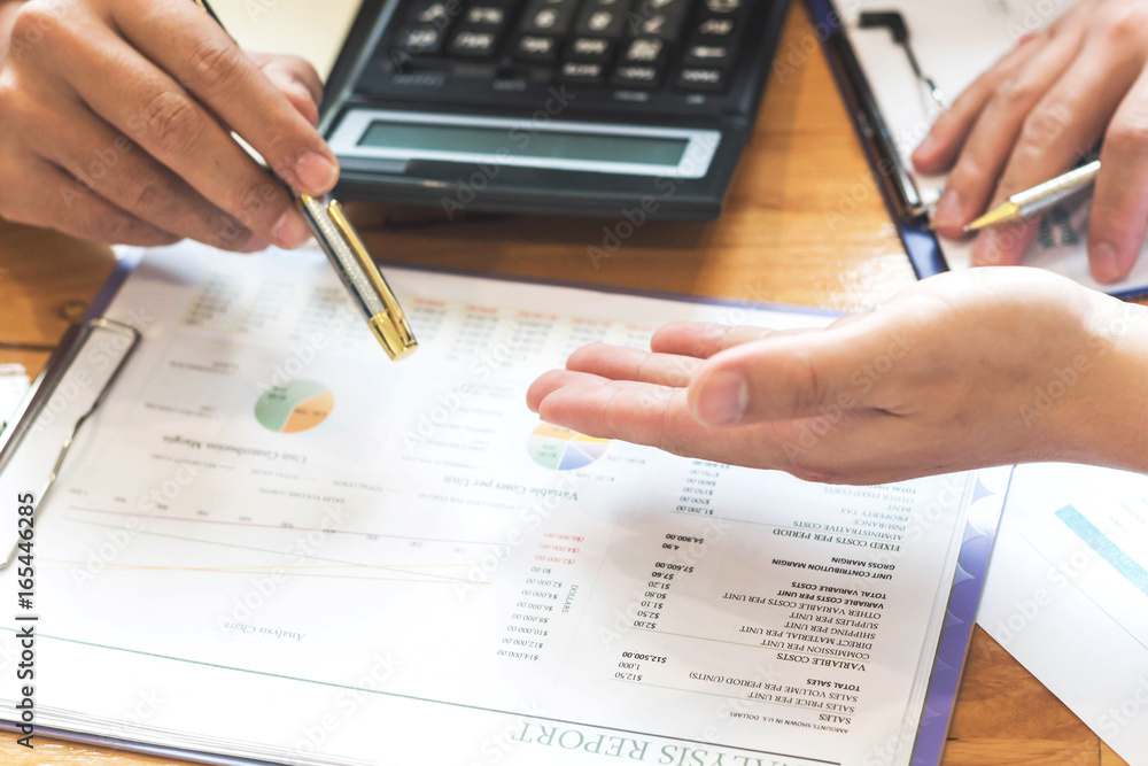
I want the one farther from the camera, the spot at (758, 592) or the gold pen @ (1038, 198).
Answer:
gold pen @ (1038, 198)
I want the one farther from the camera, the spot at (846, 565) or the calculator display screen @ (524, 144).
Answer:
calculator display screen @ (524, 144)
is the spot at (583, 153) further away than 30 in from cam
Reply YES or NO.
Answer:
NO
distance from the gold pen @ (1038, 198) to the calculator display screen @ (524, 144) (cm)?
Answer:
17.0
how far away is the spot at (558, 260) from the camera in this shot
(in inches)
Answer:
16.8
